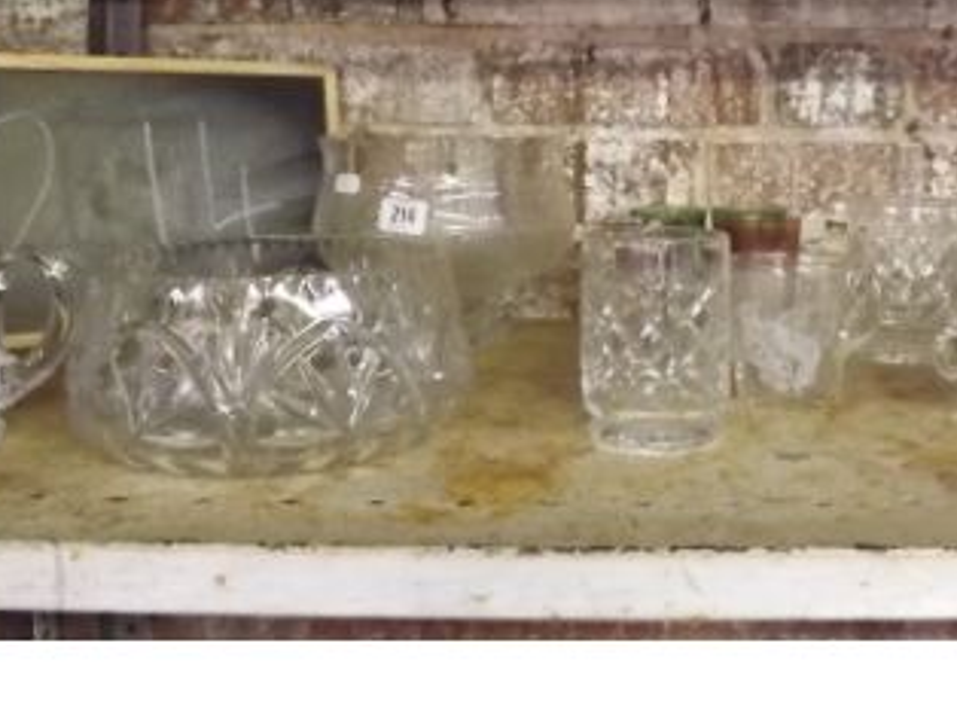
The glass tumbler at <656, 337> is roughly 7.9cm across.
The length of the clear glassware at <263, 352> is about 19.9cm.
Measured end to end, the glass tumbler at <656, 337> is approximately 12.1cm.
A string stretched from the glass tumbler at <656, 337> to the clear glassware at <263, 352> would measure 20.8cm.
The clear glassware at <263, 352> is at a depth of 84.0cm.
